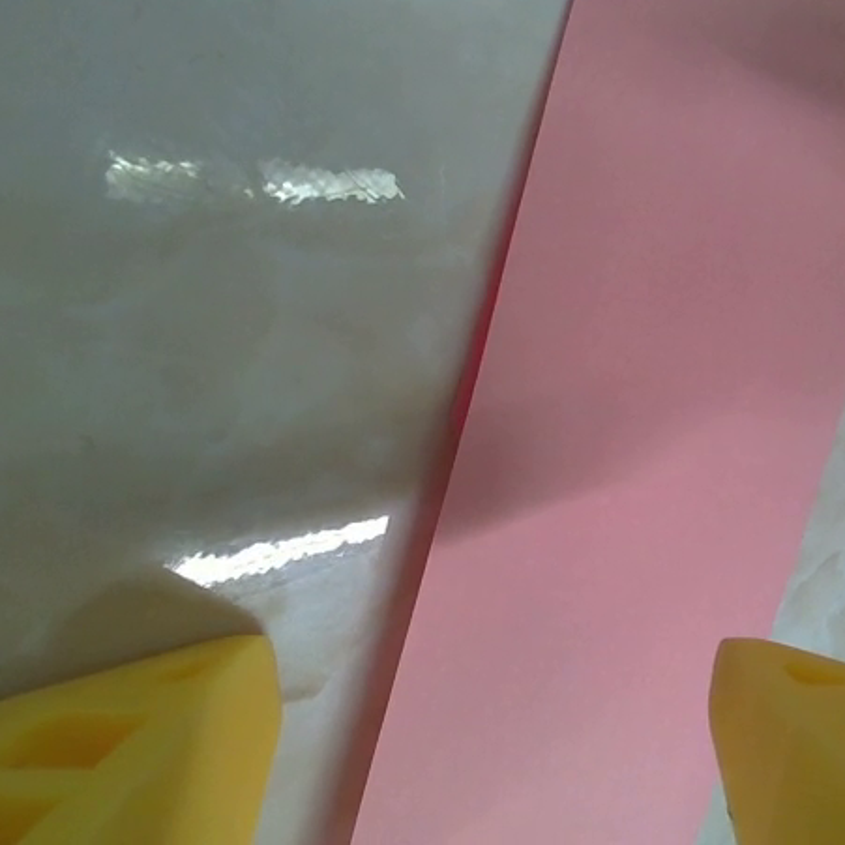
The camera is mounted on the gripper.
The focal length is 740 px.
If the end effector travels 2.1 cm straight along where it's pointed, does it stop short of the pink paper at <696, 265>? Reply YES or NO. YES
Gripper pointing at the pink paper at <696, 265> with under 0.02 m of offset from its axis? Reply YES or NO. NO
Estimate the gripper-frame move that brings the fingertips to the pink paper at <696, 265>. right 3.1 cm; up 4.0 cm; forward 4.4 cm
